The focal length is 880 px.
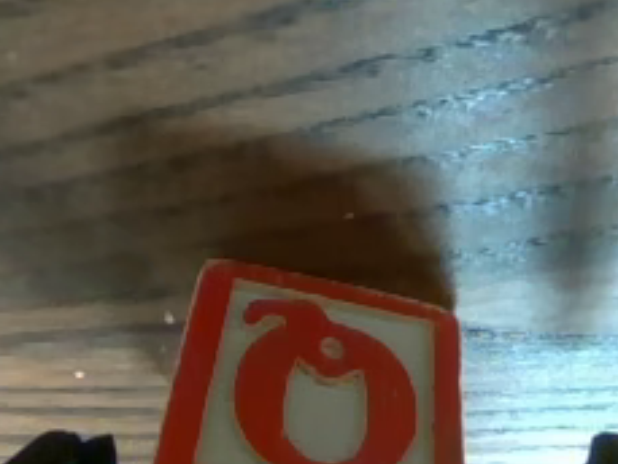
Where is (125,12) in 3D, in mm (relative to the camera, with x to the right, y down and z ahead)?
(-16, -19, 76)

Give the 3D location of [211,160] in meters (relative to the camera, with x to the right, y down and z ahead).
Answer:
(-0.010, -0.007, 0.088)

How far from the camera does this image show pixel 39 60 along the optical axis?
0.267ft

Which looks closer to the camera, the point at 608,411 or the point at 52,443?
the point at 52,443

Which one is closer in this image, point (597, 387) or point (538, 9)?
point (538, 9)

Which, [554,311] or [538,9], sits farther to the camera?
[554,311]

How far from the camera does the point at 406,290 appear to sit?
0.099 m

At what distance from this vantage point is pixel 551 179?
0.279ft

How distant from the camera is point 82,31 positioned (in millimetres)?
78

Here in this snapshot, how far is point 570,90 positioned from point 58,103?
0.048 metres

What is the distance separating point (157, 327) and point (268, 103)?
0.039 meters

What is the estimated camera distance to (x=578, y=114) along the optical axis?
0.260 feet

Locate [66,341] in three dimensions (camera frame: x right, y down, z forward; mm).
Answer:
(-31, 14, 113)

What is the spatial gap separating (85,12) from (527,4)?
3.8cm

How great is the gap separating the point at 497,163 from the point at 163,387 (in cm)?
5.8

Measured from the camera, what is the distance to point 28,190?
9.4 cm

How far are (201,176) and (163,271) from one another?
0.053ft

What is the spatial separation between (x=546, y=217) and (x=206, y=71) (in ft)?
0.121

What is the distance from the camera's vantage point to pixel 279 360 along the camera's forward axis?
0.294ft

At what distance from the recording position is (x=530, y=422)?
0.376ft

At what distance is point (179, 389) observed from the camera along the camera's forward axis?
0.280 feet
